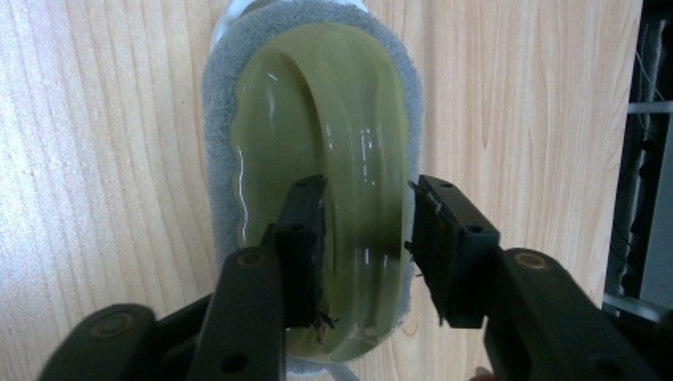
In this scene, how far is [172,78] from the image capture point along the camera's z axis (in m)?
0.13

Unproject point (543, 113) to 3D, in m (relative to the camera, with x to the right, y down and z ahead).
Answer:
(0.151, -0.056, 0.249)

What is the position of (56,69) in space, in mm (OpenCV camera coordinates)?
(-94, -41, 115)

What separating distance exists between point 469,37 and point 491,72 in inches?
1.12

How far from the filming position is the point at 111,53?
0.12 m

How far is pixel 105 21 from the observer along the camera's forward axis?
0.391ft

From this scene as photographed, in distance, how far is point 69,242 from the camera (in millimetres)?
125

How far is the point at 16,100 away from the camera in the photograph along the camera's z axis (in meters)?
0.11

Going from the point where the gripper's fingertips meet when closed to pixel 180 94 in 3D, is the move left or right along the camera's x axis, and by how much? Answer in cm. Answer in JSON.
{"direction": "left", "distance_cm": 7.0}

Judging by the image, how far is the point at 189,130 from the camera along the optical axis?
138 mm

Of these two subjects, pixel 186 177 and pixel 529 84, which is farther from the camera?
pixel 529 84

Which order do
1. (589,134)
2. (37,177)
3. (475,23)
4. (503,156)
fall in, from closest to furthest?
(37,177)
(475,23)
(503,156)
(589,134)

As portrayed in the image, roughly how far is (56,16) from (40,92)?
0.084 ft

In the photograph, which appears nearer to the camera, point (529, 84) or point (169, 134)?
point (169, 134)

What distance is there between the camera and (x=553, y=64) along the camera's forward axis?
244 mm

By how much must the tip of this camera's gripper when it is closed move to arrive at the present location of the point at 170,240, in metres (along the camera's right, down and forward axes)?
(-0.077, 0.014, 0.029)

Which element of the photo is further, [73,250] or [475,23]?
[475,23]

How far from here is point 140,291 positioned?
139mm

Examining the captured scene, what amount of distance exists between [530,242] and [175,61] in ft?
0.89

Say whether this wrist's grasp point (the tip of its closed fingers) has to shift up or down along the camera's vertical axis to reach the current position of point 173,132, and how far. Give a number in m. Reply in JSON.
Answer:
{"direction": "up", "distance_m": 0.029}

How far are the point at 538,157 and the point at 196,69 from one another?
239 millimetres

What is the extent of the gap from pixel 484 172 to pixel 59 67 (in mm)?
224

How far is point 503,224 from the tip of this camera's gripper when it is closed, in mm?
177

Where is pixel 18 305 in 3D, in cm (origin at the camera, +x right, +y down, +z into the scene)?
(-11.1, 4.1, 12.0)

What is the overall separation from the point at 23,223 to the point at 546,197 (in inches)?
12.29

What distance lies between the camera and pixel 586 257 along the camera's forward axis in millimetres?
320

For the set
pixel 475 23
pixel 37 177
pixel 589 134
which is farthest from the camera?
pixel 589 134
